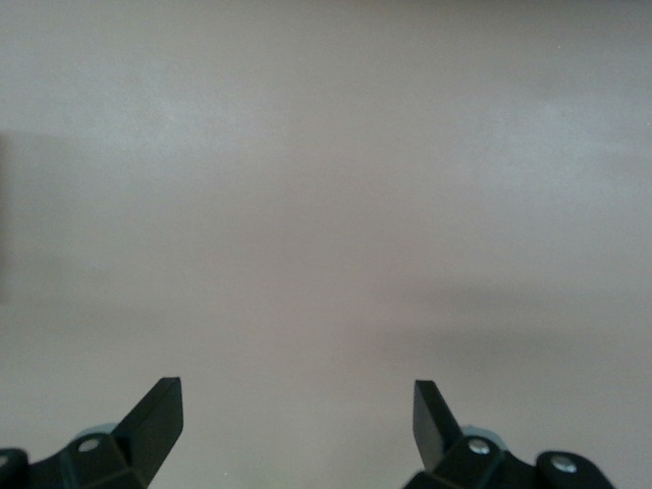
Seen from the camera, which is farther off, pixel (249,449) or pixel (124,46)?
Pixel (249,449)

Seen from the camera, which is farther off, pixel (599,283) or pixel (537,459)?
Pixel (599,283)

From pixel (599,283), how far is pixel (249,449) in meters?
0.600 m

